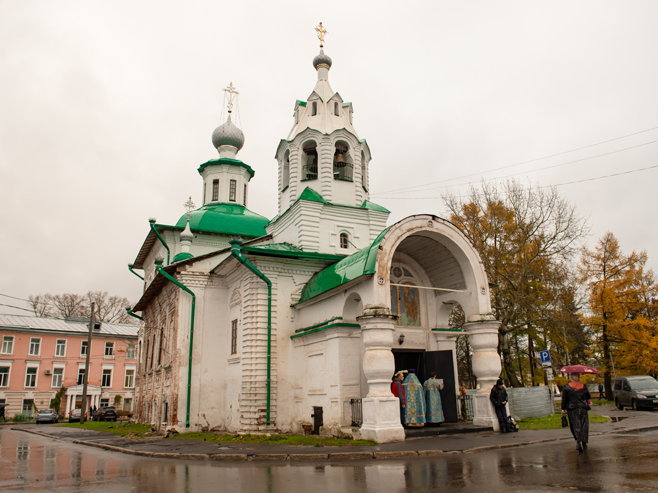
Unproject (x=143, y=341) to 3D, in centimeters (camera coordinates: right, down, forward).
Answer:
(-1089, 559, 2828)

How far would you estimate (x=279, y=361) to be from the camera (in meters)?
15.4

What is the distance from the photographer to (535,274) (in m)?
23.1

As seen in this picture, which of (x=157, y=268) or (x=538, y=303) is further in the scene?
(x=538, y=303)

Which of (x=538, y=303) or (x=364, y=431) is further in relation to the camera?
(x=538, y=303)

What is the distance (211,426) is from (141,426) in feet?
27.8

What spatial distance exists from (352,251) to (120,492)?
12393 millimetres

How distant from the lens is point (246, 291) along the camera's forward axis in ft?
52.9

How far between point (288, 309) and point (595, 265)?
68.6ft

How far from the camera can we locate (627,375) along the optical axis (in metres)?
28.2

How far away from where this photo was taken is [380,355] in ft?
37.9

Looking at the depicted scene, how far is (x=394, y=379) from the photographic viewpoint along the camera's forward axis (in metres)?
13.7

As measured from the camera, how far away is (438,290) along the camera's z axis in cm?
1574

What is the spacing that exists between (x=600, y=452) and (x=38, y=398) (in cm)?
4499

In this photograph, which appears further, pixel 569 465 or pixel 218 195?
pixel 218 195

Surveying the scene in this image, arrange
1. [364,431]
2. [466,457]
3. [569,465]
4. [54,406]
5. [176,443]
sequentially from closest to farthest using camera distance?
[569,465] → [466,457] → [364,431] → [176,443] → [54,406]

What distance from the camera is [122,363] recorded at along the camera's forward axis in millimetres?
45547

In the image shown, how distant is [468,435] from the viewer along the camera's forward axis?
39.2ft

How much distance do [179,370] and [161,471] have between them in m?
8.48

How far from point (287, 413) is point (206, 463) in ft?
17.8

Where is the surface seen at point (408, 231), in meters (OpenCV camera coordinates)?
(2.16, -0.42, 12.95)

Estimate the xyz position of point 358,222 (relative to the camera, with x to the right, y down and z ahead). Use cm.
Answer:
(114, -93, 1841)

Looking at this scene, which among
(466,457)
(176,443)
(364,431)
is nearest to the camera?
(466,457)
